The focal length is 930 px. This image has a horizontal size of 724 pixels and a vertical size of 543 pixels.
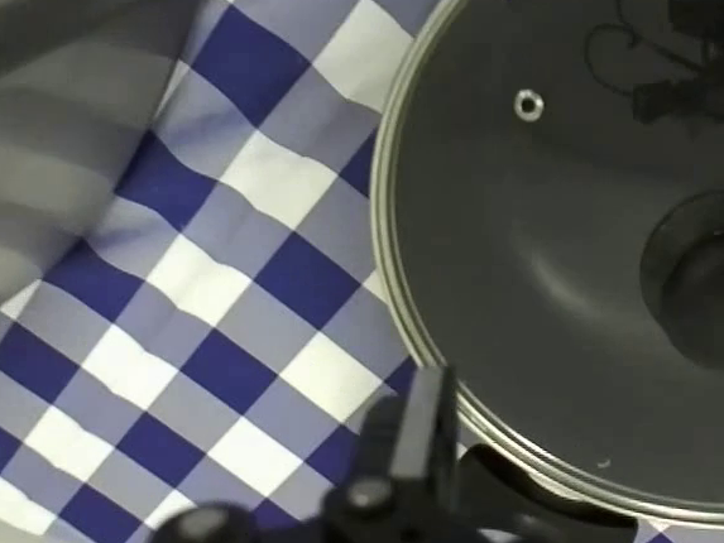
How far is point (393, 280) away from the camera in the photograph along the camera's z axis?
1.118 ft

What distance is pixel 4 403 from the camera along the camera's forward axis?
59.1 centimetres

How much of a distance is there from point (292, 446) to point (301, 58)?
8.83 inches

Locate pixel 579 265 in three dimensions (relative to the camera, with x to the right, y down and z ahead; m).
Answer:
(0.075, -0.002, 0.315)

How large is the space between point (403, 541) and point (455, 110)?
0.216 metres

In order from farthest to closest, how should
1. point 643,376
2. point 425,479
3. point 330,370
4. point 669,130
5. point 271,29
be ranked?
1. point 330,370
2. point 271,29
3. point 643,376
4. point 669,130
5. point 425,479

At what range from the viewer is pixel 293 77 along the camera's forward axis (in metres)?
0.432

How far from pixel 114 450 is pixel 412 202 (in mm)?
330

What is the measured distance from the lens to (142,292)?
0.520 metres

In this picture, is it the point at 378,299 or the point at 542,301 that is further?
the point at 378,299

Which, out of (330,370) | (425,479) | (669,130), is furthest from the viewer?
(330,370)

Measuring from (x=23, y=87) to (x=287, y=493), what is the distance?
0.301m

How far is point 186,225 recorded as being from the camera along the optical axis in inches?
19.29

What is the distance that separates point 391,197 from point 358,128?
0.114 meters

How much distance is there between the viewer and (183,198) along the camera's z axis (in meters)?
0.483

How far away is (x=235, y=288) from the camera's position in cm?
49.9

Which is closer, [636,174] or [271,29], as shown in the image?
[636,174]

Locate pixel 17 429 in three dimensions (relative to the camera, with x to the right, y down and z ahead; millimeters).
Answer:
(-201, 95, 599)

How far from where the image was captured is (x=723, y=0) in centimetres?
25.7

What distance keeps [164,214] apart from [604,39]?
0.277m

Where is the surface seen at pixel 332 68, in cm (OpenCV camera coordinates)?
(-1.1, -9.0, 42.4)

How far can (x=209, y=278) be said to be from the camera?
50.1 cm

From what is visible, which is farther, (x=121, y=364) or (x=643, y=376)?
(x=121, y=364)
